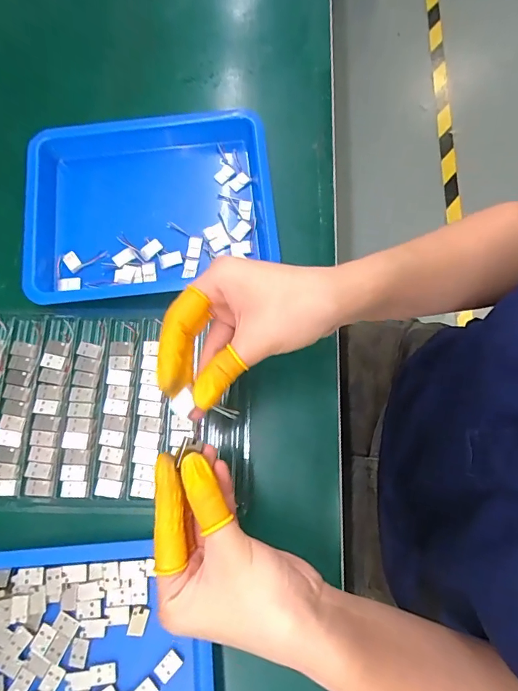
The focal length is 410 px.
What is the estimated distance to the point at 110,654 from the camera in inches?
11.52

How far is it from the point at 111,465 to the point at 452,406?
0.26 metres

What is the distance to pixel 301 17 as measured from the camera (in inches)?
17.40

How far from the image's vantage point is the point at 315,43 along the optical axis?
42.7 cm

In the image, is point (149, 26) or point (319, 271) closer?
point (319, 271)

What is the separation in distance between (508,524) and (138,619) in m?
0.25

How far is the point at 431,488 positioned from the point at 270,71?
1.381 feet

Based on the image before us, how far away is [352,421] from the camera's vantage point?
52.9 centimetres

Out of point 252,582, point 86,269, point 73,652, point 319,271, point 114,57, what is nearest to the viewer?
point 252,582

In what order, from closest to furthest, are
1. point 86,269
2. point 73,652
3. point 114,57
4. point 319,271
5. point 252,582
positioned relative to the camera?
point 252,582 < point 319,271 < point 73,652 < point 86,269 < point 114,57

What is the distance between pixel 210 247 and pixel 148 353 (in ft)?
0.36

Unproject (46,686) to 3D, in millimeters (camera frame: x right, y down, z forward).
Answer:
(-148, 237, 288)

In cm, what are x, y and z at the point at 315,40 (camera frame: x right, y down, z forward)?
(5.8, -31.6, 42.9)

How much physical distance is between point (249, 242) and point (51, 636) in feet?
1.11

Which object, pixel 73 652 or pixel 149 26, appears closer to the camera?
pixel 73 652

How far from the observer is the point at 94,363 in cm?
34.7

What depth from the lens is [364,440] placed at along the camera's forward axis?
54.2 cm

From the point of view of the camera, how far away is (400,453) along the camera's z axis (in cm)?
39.0

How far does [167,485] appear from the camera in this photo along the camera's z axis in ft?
0.76

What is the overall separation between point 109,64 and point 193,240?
0.23 m

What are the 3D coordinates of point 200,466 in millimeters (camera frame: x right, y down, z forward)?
(-33, 68, 234)

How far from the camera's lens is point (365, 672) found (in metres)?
0.21

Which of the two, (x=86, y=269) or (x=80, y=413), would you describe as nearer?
(x=80, y=413)
